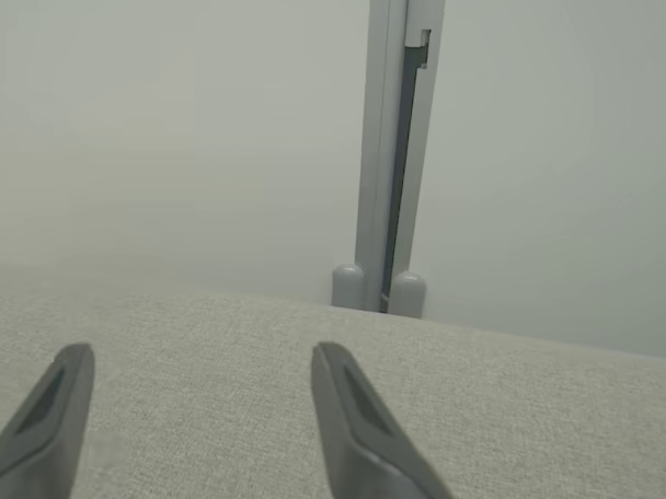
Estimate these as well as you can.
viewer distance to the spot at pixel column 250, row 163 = 0.687 m
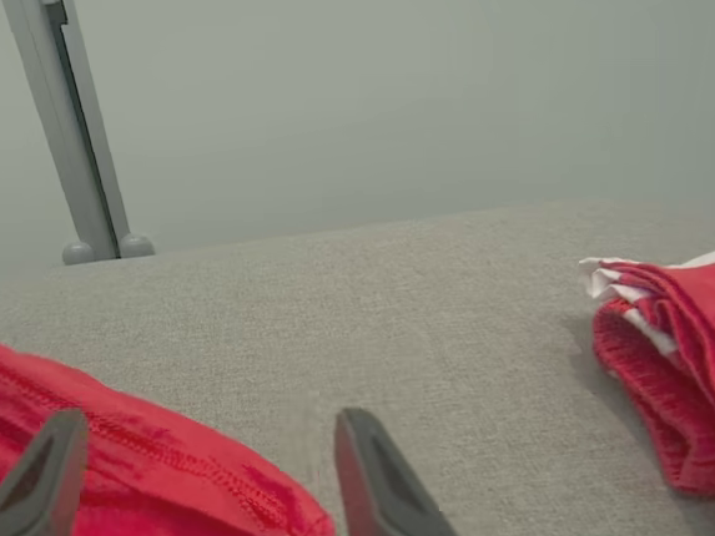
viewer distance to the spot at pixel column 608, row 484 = 0.223 m
